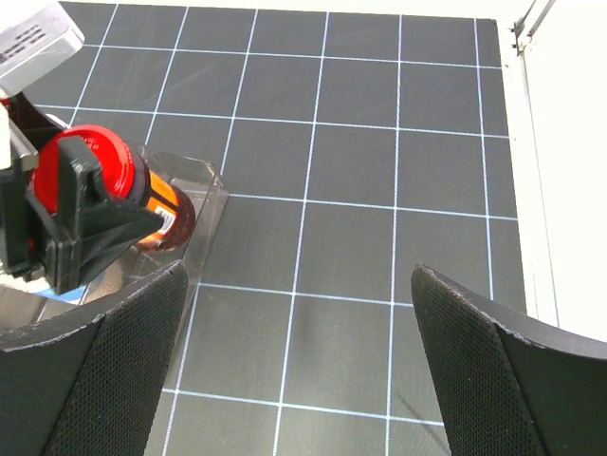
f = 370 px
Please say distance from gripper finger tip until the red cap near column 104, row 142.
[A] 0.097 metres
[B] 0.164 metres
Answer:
[B] 0.164 metres
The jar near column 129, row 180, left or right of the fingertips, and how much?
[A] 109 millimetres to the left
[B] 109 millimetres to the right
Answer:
[A] 109 millimetres to the left
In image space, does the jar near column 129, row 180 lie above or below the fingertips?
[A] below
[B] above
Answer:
[B] above
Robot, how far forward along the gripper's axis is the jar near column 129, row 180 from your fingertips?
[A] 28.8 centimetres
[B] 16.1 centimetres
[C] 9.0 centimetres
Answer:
[C] 9.0 centimetres
